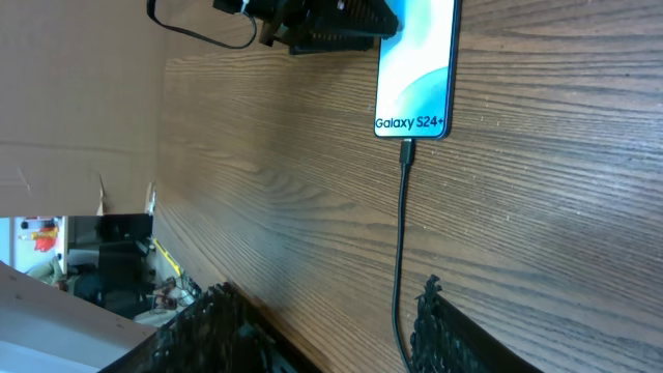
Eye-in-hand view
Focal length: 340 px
The phone at (418, 52) lies roughly 255 millimetres from the fingertips.
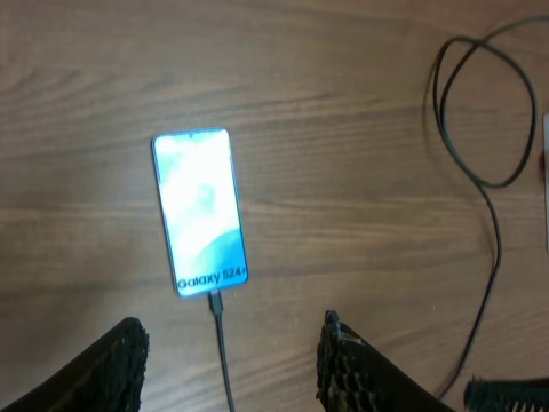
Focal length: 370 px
The phone at (192, 153) lies roughly 281 millimetres from the fingertips.
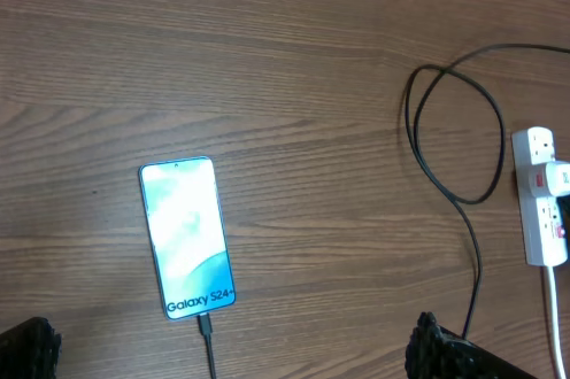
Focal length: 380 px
The phone at (179, 182) lies roughly 297 millimetres from the fingertips.
